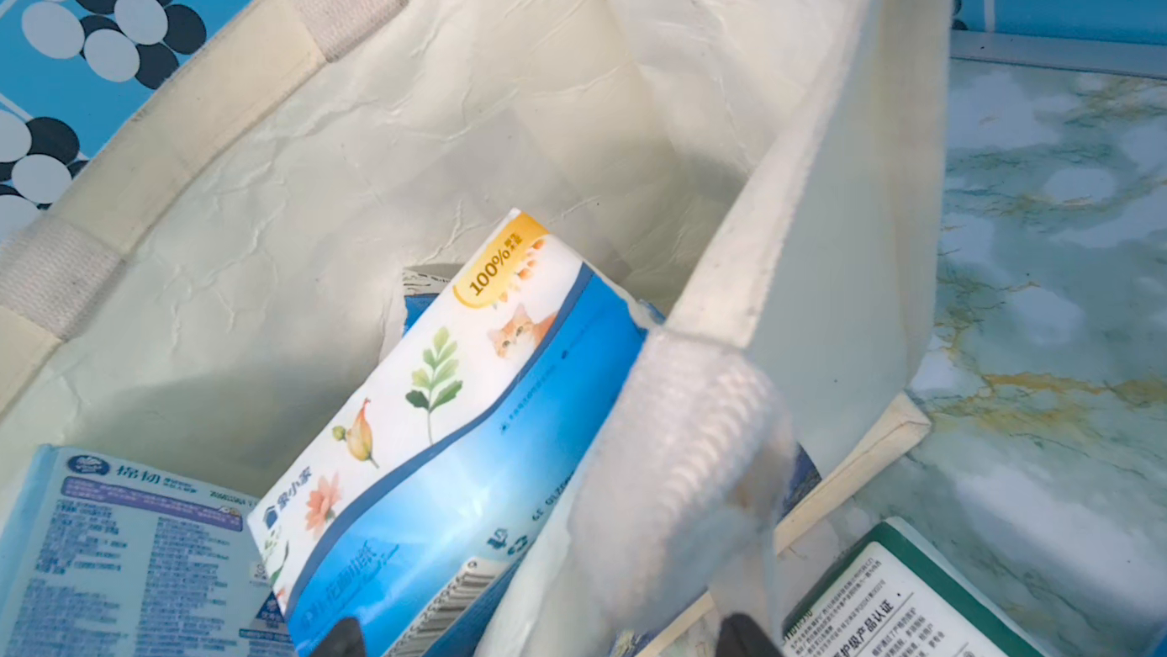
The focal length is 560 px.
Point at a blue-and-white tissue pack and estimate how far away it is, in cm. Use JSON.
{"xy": [396, 525], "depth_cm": 16.2}
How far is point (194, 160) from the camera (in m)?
0.186
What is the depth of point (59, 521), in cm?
20.0
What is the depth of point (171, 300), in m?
0.204
